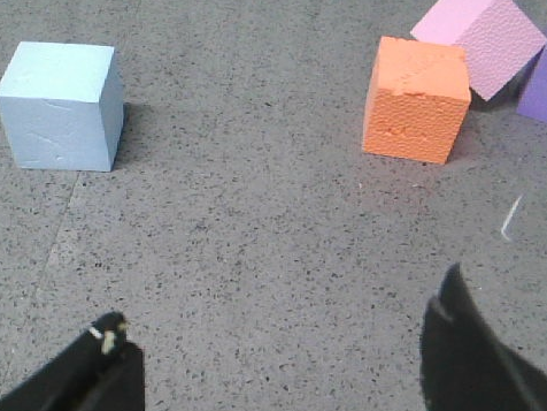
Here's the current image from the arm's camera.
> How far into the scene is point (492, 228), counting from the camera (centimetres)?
roughly 37.0 cm
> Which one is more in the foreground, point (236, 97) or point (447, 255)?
point (447, 255)
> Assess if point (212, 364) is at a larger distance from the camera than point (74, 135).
no
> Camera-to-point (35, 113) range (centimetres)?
roughly 33.9 cm
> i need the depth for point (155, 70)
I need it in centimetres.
roughly 45.6 cm
